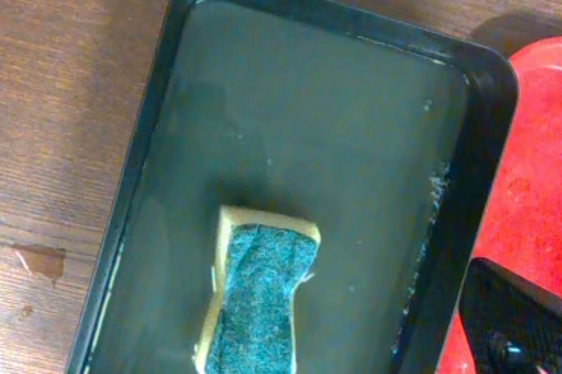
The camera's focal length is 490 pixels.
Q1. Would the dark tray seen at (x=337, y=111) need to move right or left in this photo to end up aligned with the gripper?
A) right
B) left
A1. B)

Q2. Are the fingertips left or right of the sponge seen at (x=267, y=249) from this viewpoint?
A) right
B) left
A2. B)

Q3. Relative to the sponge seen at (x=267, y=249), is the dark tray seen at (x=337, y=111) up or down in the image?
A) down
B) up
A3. B)

